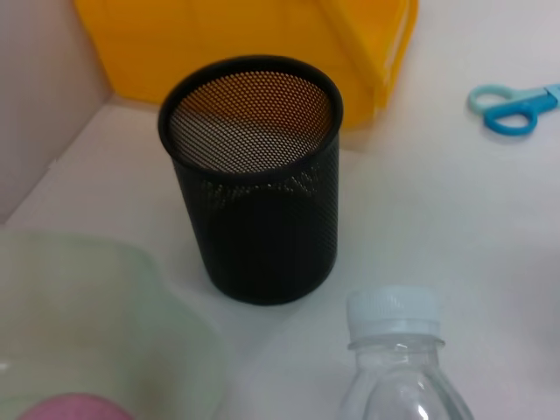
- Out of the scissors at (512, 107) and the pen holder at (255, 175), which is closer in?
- The pen holder
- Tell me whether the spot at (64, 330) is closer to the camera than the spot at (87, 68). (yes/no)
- Yes
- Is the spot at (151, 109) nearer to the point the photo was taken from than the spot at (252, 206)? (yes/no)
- No
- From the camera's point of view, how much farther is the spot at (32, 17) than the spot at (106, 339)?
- 67 millimetres
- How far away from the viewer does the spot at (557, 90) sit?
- 373 millimetres
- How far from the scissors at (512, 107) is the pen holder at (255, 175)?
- 236 millimetres
